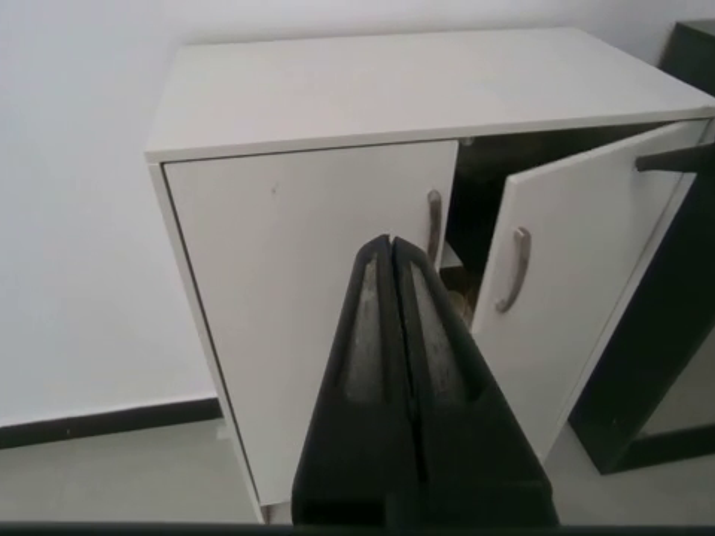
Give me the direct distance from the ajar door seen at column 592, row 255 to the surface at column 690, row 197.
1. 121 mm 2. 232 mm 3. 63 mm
2. 232 mm
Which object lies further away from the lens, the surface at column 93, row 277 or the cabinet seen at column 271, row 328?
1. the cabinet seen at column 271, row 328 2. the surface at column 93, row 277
2. the surface at column 93, row 277
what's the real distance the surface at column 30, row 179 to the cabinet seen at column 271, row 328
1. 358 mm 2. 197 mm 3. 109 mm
1. 358 mm
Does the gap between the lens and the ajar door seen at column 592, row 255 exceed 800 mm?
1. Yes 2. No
2. No
